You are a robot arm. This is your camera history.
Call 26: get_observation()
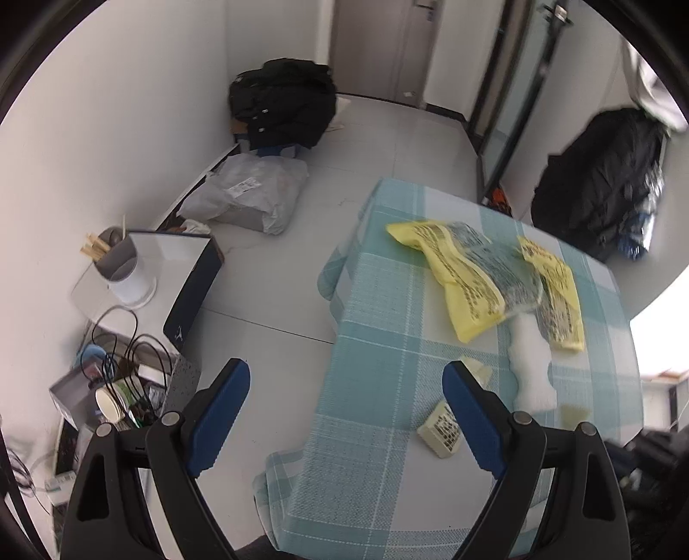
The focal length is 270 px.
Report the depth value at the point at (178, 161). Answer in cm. 68.9 centimetres
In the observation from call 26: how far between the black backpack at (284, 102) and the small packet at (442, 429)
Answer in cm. 96.4 centimetres
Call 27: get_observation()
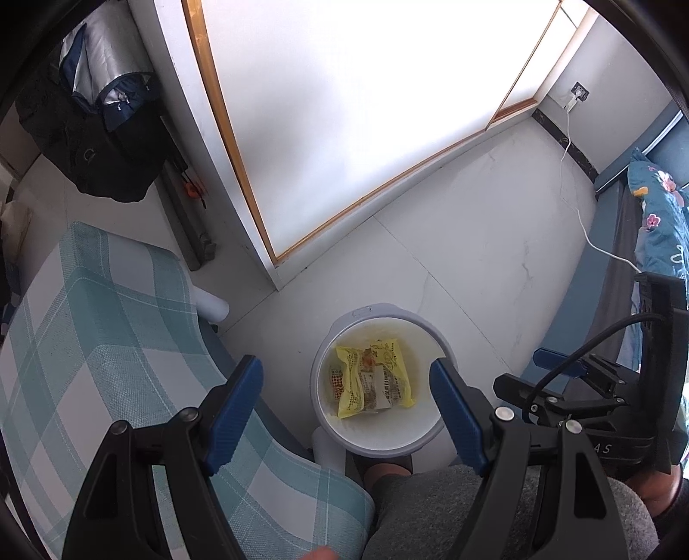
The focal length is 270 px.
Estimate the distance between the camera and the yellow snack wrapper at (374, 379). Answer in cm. 47.0 centimetres
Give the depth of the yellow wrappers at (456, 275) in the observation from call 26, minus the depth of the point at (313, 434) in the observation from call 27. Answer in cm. -24.4 centimetres
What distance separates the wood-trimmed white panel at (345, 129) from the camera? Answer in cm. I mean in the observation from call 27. 29.6 centimetres
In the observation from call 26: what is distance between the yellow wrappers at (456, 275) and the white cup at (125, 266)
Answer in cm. 60.3 centimetres
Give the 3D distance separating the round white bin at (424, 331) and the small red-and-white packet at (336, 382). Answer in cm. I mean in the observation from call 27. 17.9 centimetres
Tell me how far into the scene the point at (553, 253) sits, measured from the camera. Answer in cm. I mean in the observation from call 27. 65.9 centimetres
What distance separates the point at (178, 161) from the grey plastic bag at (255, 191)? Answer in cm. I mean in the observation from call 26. 32.9 centimetres
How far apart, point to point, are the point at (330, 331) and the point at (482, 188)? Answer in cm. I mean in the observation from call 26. 94.8 centimetres
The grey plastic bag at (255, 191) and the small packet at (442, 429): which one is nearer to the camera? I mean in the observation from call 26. the small packet
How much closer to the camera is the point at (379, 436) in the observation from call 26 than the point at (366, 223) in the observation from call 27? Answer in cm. 46.0 centimetres
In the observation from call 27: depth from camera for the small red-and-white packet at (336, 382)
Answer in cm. 43.1 centimetres
